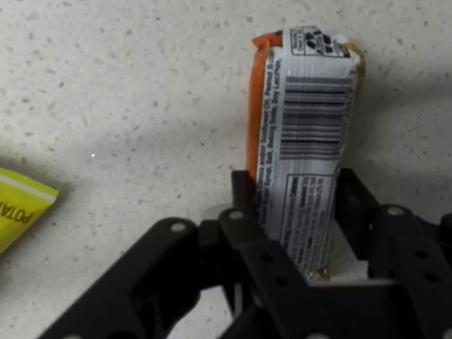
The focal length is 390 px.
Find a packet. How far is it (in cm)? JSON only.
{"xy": [310, 66], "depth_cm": 13.9}
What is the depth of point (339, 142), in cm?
15.0
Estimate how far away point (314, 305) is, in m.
0.079
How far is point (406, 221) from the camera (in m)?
0.117
